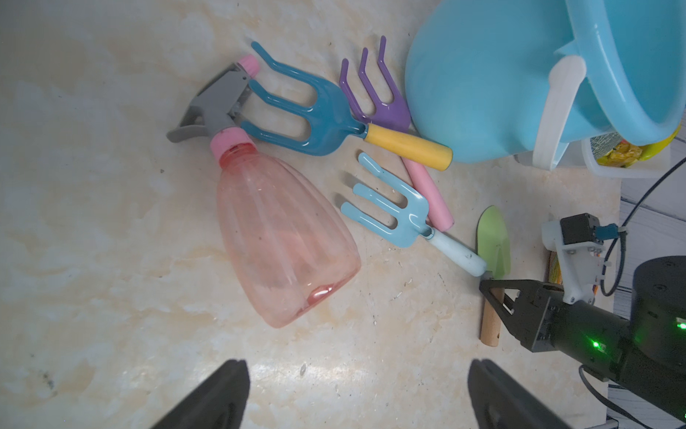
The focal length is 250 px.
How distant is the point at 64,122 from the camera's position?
0.17 meters

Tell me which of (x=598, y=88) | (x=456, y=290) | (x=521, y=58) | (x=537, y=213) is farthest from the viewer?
(x=537, y=213)

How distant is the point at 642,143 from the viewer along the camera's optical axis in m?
0.17

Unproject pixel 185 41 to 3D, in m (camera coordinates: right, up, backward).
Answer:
(-0.125, 0.128, -0.206)

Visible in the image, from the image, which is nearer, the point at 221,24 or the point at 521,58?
the point at 521,58

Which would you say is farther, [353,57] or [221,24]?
[353,57]

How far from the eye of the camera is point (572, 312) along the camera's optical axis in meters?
0.24

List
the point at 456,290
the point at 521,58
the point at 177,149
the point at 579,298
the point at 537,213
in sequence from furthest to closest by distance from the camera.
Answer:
the point at 537,213
the point at 456,290
the point at 579,298
the point at 177,149
the point at 521,58

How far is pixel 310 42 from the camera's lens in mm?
253

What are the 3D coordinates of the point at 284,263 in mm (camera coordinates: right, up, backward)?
(-36, -29, -153)

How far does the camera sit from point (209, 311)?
20.1cm

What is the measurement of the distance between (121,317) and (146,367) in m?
0.04

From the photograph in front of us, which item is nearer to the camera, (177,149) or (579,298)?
(177,149)

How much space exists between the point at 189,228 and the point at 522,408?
8.67 inches

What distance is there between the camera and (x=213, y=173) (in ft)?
0.68

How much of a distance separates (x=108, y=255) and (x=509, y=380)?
24.1 cm

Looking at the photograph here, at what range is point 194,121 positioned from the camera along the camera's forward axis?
0.20 m

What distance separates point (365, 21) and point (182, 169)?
24.2cm

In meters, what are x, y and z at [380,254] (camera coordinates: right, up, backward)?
(0.043, -0.043, -0.276)

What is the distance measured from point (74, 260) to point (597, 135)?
39.7cm

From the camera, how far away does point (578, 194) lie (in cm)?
49.2

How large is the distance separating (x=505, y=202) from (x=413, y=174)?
0.20 metres

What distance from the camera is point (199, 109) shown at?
7.61 inches
